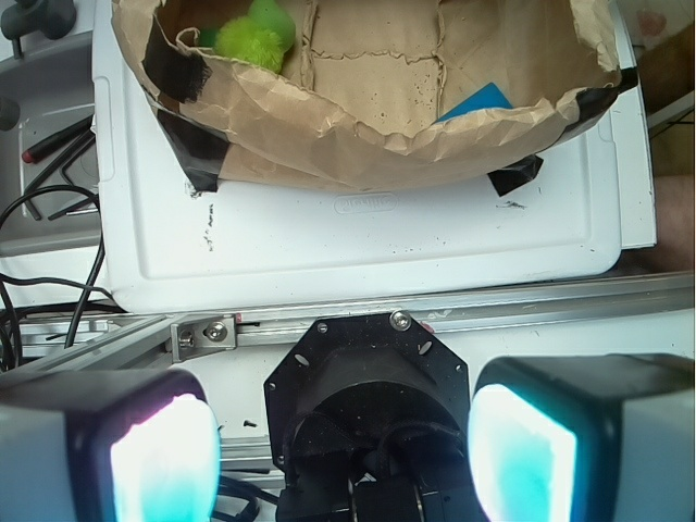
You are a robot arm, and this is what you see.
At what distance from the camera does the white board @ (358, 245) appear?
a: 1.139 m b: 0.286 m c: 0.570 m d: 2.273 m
b: 0.286 m
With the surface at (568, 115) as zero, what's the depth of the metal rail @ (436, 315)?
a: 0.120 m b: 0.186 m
a: 0.120 m
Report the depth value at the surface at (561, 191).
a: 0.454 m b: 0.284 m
b: 0.284 m
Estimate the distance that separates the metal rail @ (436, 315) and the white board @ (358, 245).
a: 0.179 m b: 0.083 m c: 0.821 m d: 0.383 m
b: 0.083 m
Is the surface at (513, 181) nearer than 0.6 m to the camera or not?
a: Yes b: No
a: Yes
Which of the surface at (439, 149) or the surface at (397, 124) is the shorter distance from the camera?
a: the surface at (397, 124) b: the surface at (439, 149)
b: the surface at (439, 149)
